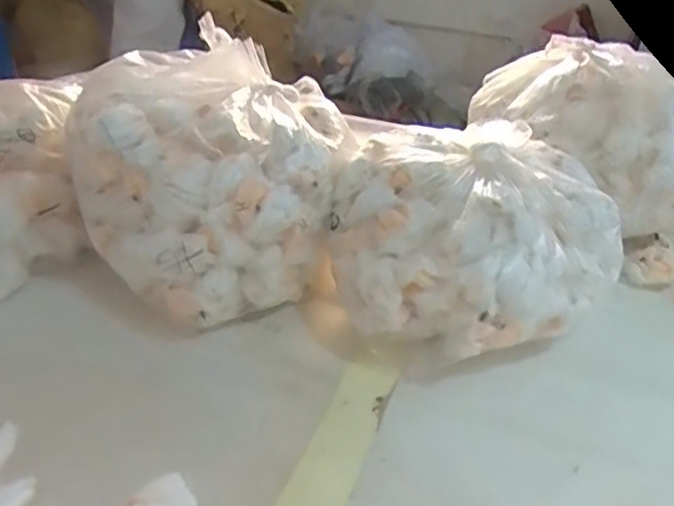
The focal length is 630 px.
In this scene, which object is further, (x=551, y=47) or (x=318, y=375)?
(x=551, y=47)

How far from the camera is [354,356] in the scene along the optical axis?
22.08 inches

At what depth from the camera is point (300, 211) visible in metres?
0.56

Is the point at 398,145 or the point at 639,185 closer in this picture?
the point at 398,145

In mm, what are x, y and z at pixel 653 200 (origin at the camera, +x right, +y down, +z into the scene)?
(329, -55, 651)

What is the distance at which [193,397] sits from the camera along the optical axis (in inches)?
19.68

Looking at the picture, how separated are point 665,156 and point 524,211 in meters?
0.24

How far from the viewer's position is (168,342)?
548mm

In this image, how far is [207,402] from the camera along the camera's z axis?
1.630 feet

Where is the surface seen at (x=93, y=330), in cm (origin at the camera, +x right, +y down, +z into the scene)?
(-21.4, 6.8, 55.2)

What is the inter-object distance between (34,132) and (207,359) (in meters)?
0.29

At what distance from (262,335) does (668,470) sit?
0.35 metres

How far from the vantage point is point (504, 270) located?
0.49 meters

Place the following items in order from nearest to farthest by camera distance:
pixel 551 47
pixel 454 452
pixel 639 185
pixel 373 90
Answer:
pixel 454 452
pixel 639 185
pixel 551 47
pixel 373 90

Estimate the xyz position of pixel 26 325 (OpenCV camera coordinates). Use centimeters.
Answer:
(-27.1, 6.3, 54.9)

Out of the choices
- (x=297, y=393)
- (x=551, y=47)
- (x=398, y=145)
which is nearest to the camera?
(x=297, y=393)

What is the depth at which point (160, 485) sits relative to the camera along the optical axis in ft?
1.29

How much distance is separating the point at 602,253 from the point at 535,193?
7.9 cm

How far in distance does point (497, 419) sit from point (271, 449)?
0.594ft

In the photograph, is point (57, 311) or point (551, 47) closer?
point (57, 311)

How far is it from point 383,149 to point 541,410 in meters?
0.27

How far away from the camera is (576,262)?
1.758 feet

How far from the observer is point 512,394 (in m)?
0.53
